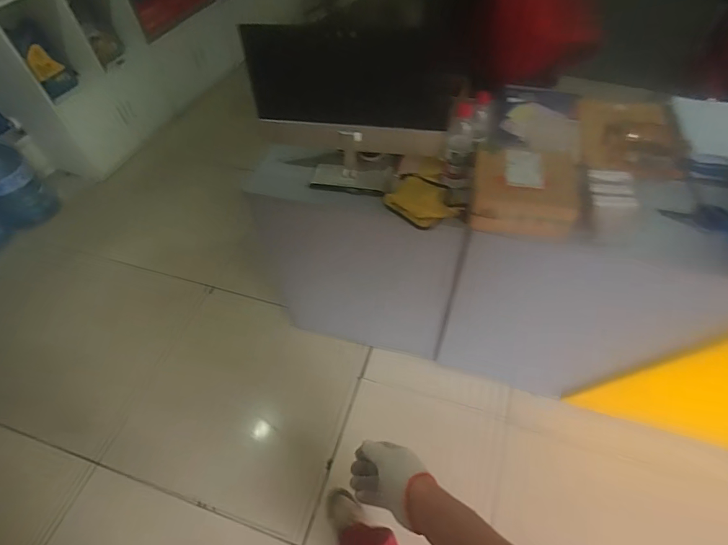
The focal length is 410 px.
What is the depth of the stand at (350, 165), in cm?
107.8
